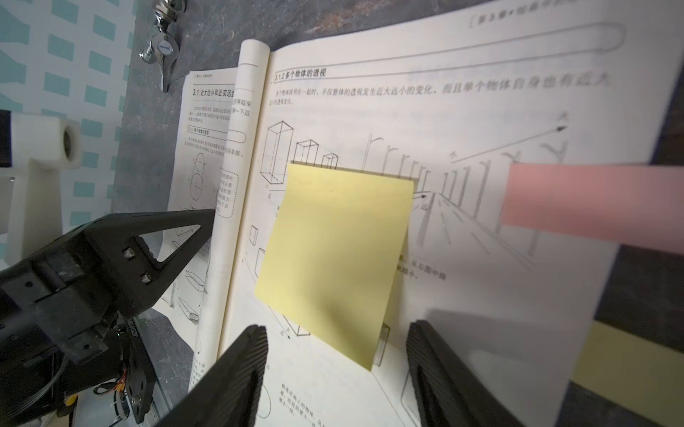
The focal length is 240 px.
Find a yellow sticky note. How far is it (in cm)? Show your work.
Location: (337, 251)
Opposite edges: (311, 334), (355, 170)
Span in the image = √((355 − 311)² + (334 − 170)²) = 170 px
Real span ≈ 8.5 cm
Distance from the camera = focal length × real span ÷ span in the image = 240 × 8.5 ÷ 170 = 12.0 cm
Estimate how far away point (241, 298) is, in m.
0.181
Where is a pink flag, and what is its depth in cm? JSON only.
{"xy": [592, 203], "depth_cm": 7.5}
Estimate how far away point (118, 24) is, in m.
0.472
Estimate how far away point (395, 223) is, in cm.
10.9
